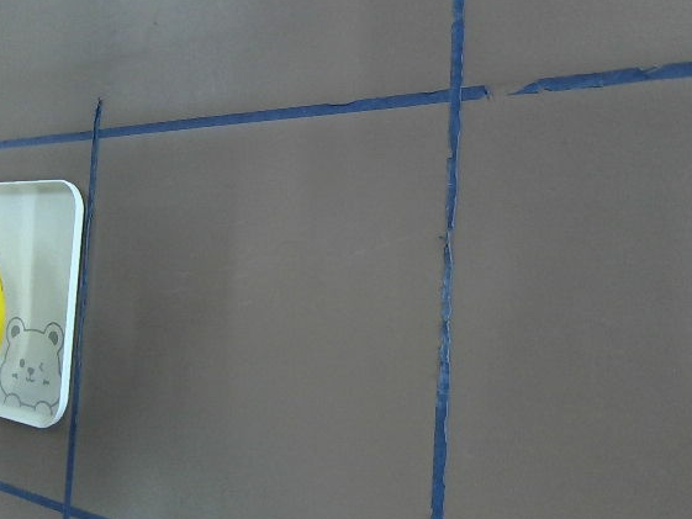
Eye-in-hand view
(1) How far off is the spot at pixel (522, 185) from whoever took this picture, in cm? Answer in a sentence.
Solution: The spot at pixel (522, 185) sits 40.5 centimetres from the camera.
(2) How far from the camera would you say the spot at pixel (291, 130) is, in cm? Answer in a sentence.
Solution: In camera coordinates, the spot at pixel (291, 130) has a depth of 49.8 centimetres.
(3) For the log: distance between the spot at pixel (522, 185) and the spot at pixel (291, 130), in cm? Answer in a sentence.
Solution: The 3D distance between the spot at pixel (522, 185) and the spot at pixel (291, 130) comes to 20.6 centimetres.
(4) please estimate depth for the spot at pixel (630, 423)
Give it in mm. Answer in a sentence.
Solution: The distance from the camera to the spot at pixel (630, 423) is 366 millimetres.
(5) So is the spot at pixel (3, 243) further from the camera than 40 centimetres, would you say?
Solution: yes
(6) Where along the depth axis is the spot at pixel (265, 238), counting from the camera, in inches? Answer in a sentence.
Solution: The camera sees the spot at pixel (265, 238) at a depth of 19.9 inches.
